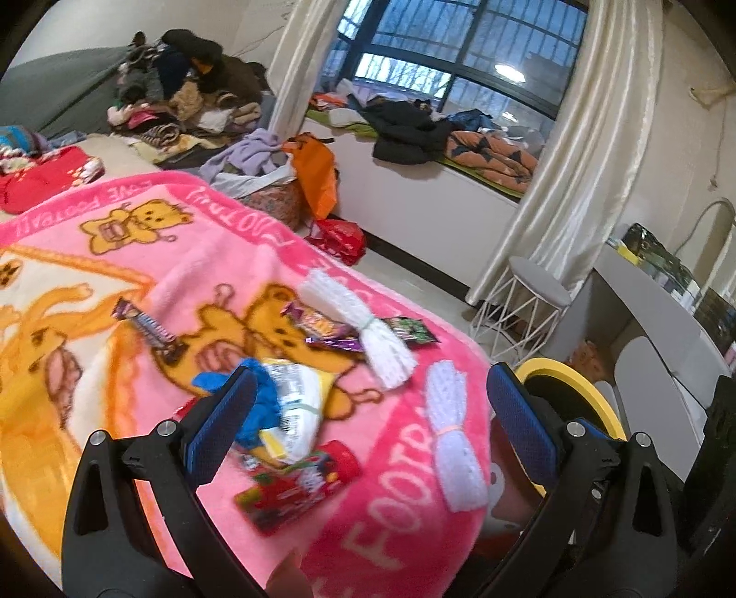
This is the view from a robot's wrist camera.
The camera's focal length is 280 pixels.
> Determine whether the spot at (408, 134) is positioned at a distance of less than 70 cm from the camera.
No
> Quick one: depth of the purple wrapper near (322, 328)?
Looks like 29.2 cm.
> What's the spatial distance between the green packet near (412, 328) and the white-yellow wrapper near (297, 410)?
19.7 cm
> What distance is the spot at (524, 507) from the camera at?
Its depth is about 20.9 cm.
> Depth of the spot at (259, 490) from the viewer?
It's roughly 12.3 cm from the lens.
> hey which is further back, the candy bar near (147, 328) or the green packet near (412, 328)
The green packet is the more distant one.
